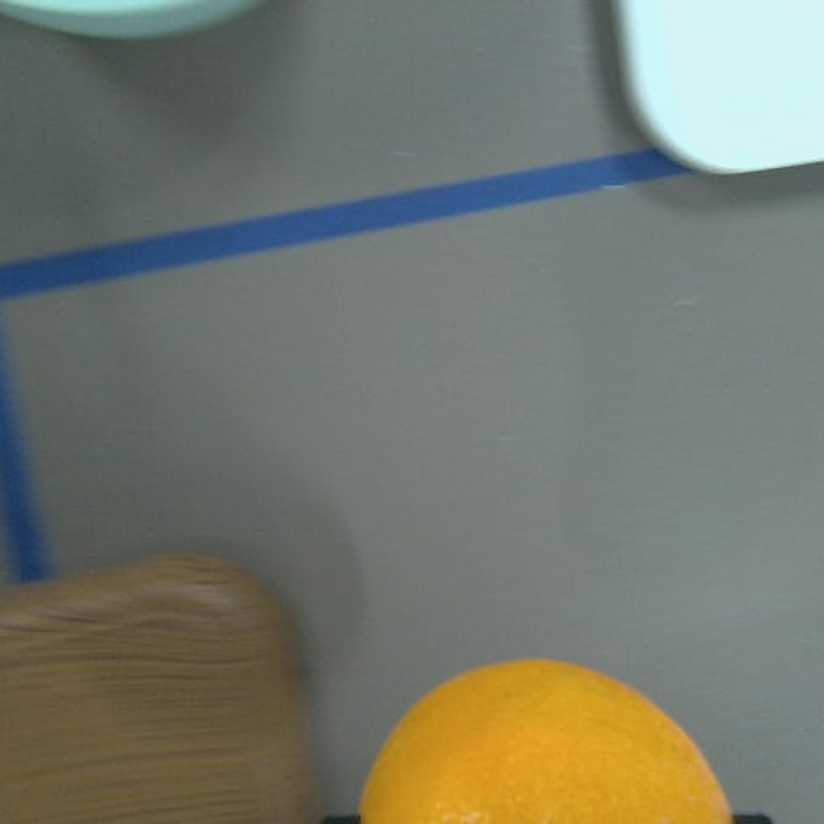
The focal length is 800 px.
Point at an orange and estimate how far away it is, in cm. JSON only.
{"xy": [517, 742], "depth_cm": 13.5}
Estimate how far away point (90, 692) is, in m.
0.217
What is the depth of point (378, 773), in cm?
14.5
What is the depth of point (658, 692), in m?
0.265
